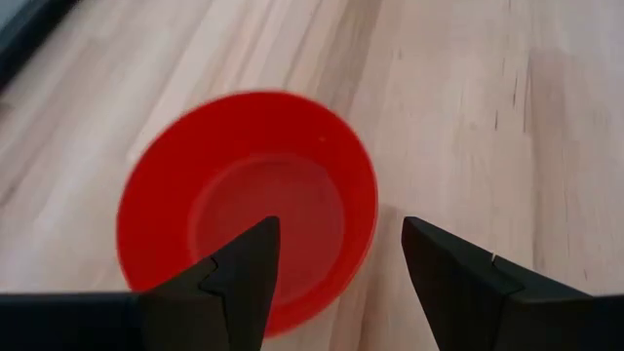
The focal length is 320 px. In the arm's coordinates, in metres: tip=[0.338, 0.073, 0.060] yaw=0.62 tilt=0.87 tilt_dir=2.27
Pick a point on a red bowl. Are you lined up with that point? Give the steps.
Red bowl: pixel (260, 156)
Spot straight below the gripper: (345, 261)
Offset right in the image ≈ -0.049 m
Offset up in the image ≈ 0.072 m
Image right, in the arm's axes = (cos(yaw), sin(yaw)) = (cos(0.62), sin(0.62)) = (0.814, 0.581)
Image up, in the arm's axes = (-sin(yaw), cos(yaw)) = (-0.581, 0.814)
Move = offset right * image right + offset up * image up = -0.049 * (0.814, 0.581) + 0.072 * (-0.581, 0.814) = (-0.082, 0.030) m
Goal = tip + move = (0.338, 0.073) + (-0.082, 0.030) = (0.256, 0.103) m
Length of the move = sqrt((-0.082)^2 + 0.030^2) = 0.087 m
Lined up (within 0.02 m)? 0.087 >= 0.02, so no
